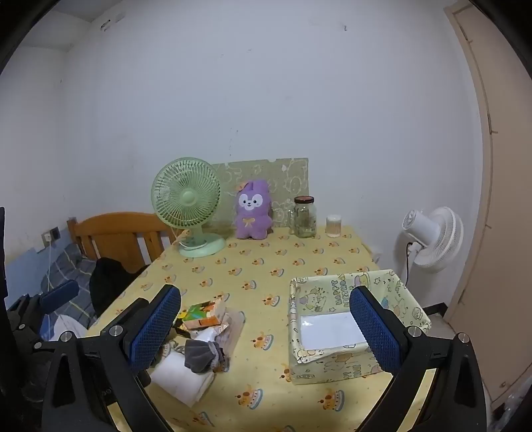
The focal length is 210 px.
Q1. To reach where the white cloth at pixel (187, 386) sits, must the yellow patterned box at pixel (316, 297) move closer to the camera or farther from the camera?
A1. closer

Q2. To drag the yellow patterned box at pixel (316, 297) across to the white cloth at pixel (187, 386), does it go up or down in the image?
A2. down

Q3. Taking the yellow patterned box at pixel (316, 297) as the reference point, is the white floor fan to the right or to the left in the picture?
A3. right

